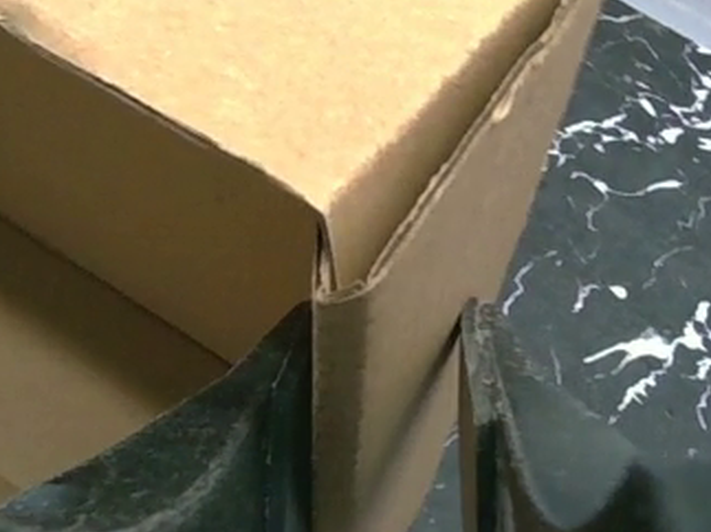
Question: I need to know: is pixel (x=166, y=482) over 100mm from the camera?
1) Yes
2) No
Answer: 2

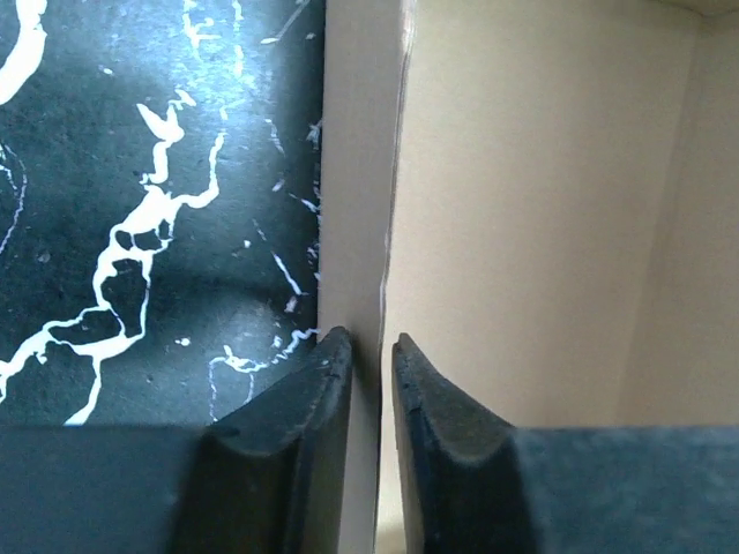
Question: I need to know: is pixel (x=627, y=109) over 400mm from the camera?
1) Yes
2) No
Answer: 2

